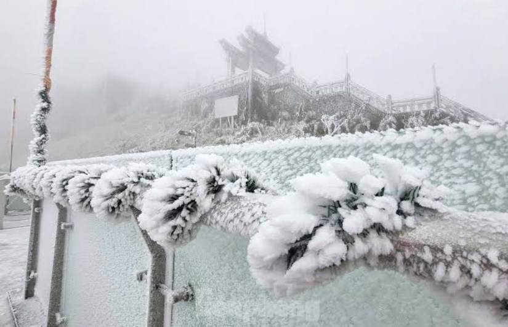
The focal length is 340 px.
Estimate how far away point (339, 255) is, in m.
0.778
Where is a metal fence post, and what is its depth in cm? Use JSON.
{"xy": [32, 249], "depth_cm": 306.8}
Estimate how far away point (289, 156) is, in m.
1.449
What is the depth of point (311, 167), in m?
1.356
